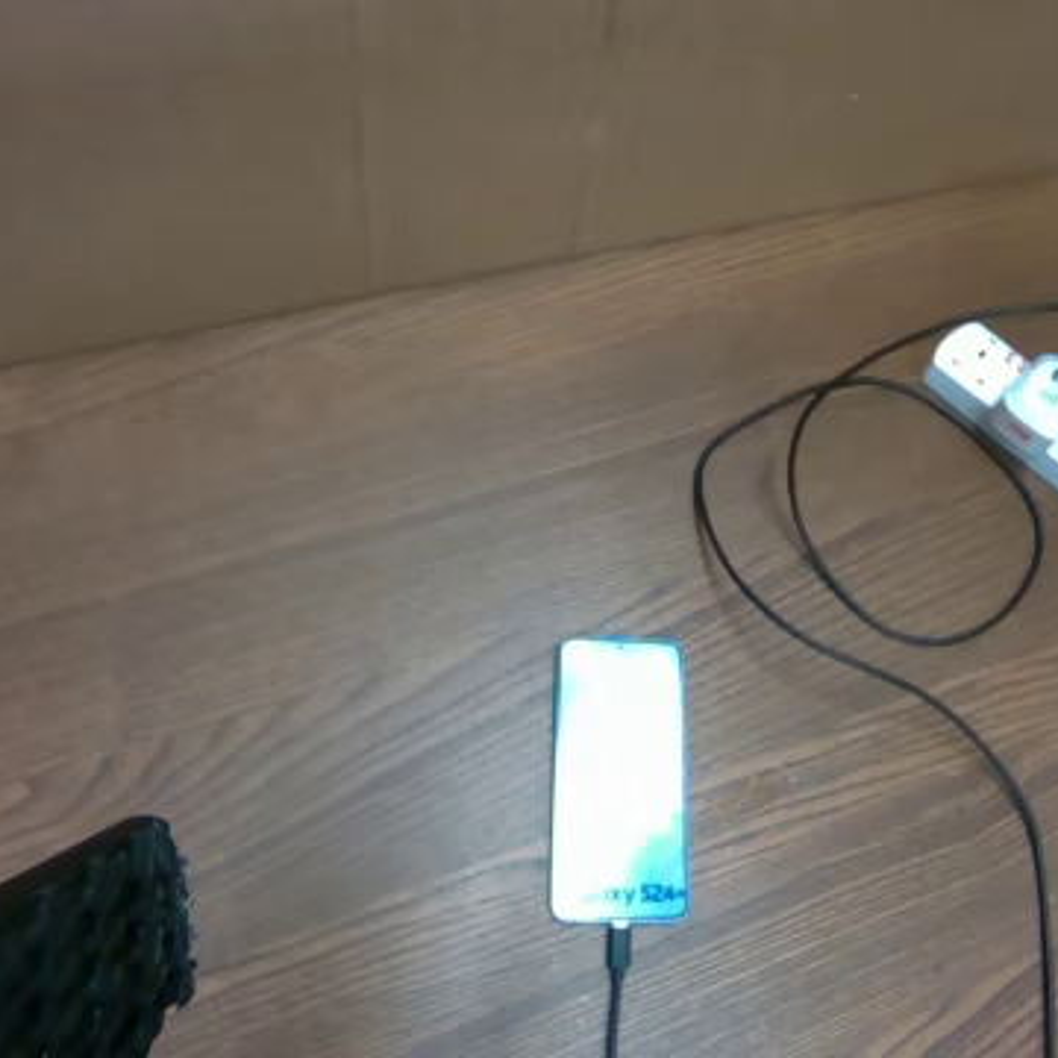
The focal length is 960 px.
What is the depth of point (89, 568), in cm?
54.3
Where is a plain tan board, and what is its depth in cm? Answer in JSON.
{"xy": [22, 180], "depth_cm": 48.2}
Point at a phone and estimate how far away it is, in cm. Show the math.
Location: (618, 841)
Endpoints: (620, 639), (620, 921)
Apparent size = 921 - 639 = 282 px
Actual size ~ 15.8 cm
Depth = focal length * actual size / apparent size = 960 * 15.8 / 282 = 53.8 cm
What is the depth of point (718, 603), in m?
0.611
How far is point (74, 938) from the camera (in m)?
0.074
